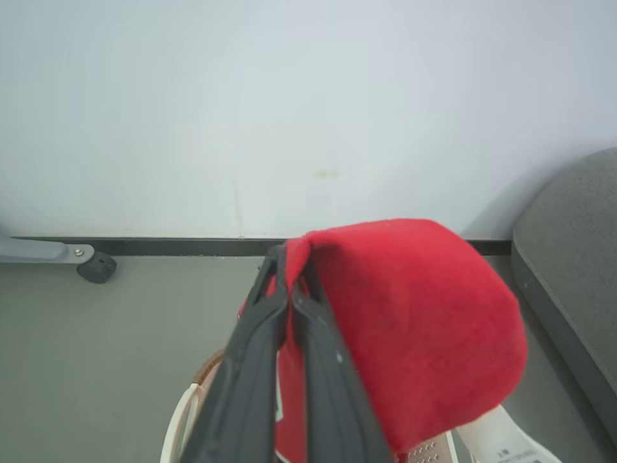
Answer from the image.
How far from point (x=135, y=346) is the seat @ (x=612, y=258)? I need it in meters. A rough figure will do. 0.74 meters
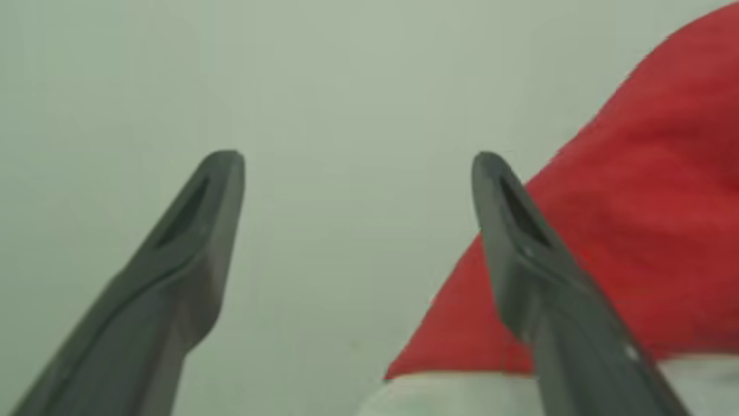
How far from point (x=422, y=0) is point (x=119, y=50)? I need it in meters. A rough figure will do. 0.25 meters
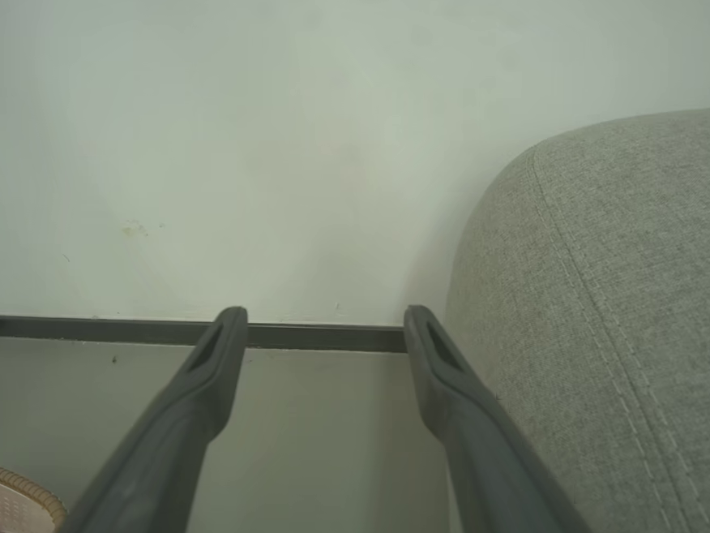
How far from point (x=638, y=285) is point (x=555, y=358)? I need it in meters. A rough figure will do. 0.04 meters
